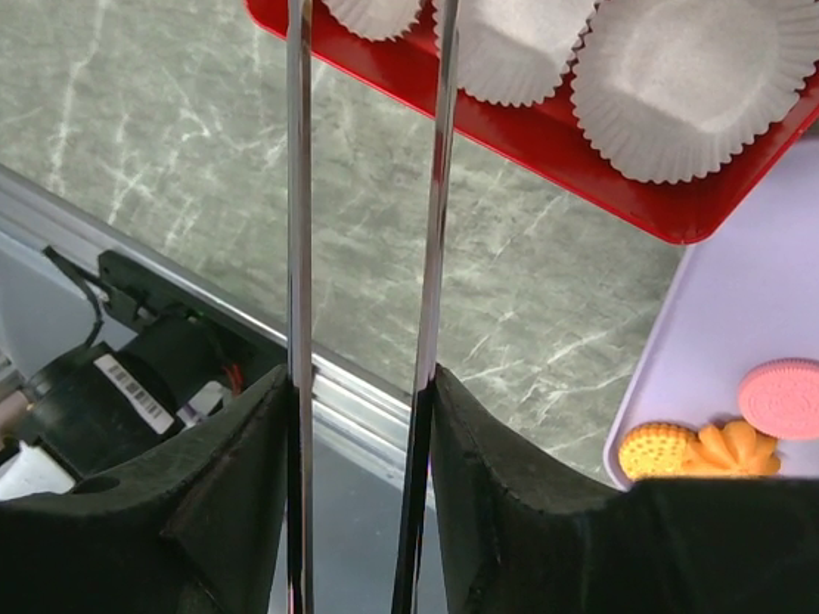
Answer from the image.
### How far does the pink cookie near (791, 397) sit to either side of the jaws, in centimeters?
right by 19.9

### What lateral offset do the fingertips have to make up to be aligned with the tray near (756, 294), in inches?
right by 6.8

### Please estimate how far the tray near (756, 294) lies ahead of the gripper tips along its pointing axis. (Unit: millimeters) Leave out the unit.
90

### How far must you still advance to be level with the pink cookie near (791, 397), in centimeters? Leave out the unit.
6.1

